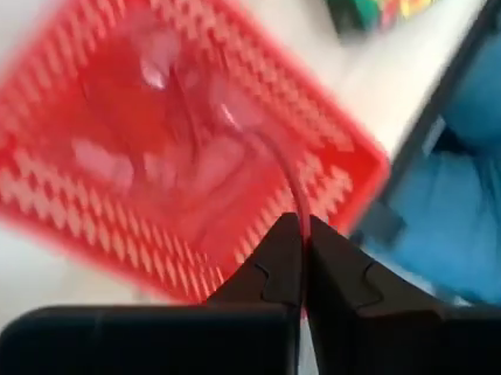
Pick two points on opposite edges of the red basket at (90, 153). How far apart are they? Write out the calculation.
Real size ~ 11.1 cm
Edge pixels: (85, 258), (270, 39)
Size in the image = sqrt((270 - 85)**2 + (258 - 39)**2) = 287 px
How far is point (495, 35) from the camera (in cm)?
26.9
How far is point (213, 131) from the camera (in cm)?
20.4
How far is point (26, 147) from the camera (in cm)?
16.9
